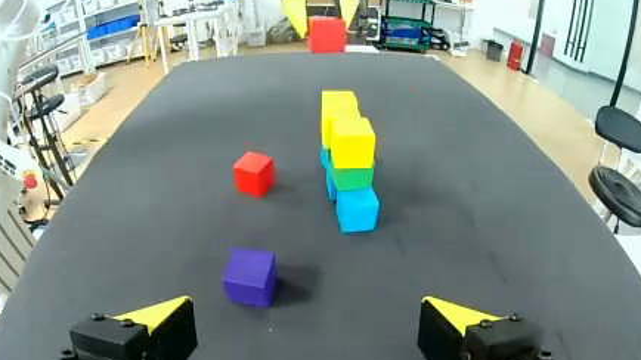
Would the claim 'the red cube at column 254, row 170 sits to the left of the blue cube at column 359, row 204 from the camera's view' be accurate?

Yes

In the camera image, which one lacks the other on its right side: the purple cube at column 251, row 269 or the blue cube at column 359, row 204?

The blue cube

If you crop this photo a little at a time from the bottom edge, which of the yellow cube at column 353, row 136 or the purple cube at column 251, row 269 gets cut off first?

The purple cube

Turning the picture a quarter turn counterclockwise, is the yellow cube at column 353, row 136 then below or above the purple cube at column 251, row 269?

Above

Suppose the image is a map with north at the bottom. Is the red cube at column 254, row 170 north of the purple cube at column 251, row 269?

No

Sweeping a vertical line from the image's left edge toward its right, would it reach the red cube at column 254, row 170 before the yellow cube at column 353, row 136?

Yes

